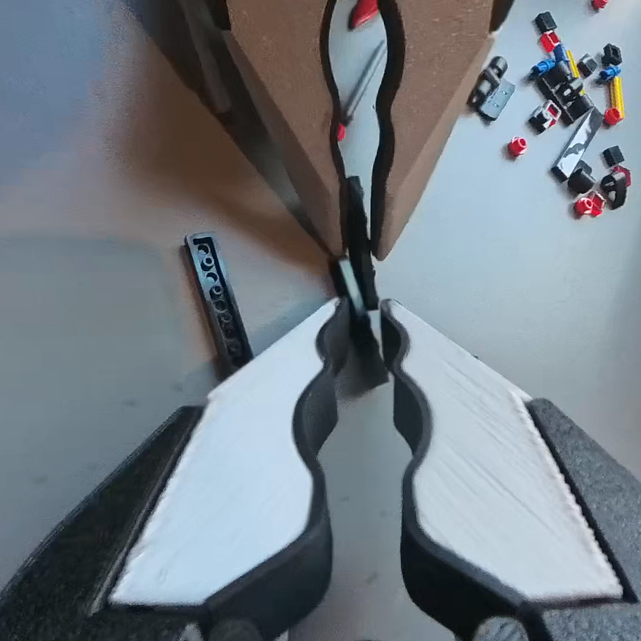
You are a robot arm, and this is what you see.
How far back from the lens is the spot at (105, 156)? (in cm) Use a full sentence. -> The depth of the spot at (105, 156) is 14.5 cm.
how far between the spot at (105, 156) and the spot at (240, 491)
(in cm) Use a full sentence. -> The actual distance between the spot at (105, 156) and the spot at (240, 491) is close to 10.6 cm.
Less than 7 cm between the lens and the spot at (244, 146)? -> no
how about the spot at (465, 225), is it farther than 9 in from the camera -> no
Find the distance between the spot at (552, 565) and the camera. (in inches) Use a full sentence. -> Along the camera's viewing axis, the spot at (552, 565) is 2.5 in out.
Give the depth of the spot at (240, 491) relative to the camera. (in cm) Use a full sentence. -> Seen from the camera, the spot at (240, 491) lies at a depth of 7.7 cm.
